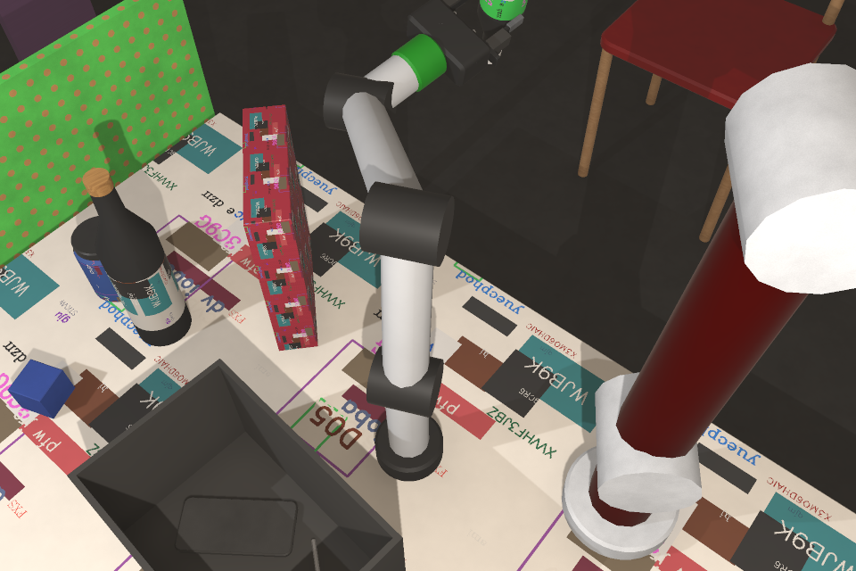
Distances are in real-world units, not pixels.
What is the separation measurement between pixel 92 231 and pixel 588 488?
0.744 m

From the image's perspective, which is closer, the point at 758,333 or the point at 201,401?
the point at 758,333

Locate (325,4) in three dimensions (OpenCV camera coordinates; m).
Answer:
(-0.346, -0.955, 2.833)

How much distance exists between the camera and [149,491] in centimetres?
100.1

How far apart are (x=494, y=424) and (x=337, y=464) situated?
0.690 ft

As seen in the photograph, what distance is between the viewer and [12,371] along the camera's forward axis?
45.21 inches

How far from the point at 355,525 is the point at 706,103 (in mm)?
2016

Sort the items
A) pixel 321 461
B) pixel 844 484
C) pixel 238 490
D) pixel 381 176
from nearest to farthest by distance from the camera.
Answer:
pixel 381 176, pixel 321 461, pixel 238 490, pixel 844 484

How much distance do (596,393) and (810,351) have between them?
1.308m

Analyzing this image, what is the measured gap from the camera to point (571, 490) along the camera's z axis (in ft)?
3.297

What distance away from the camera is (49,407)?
108.8 cm

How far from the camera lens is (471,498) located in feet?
3.400

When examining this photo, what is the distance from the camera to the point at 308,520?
101.8cm

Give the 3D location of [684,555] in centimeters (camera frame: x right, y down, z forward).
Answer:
(30.5, 32.1, 99.3)

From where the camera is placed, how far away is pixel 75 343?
46.23 inches

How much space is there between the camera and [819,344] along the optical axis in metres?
2.017

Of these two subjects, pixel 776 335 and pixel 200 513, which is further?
pixel 200 513
